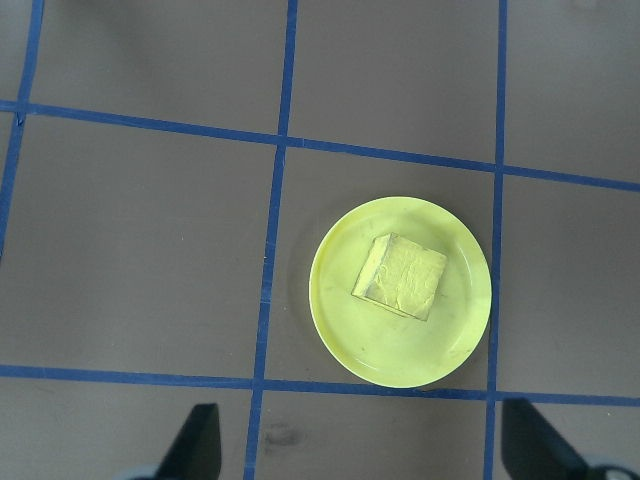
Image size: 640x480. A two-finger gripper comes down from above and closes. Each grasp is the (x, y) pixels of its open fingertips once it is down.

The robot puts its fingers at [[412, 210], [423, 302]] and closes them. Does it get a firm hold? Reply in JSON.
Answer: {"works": false, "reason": "finger_hits_object"}

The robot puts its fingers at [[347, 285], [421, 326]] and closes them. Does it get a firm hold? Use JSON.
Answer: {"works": true}

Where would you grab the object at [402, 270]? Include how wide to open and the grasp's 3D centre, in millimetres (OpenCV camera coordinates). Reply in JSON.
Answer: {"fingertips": [[379, 232], [416, 321]], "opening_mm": 90, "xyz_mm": [70, 35, 434]}

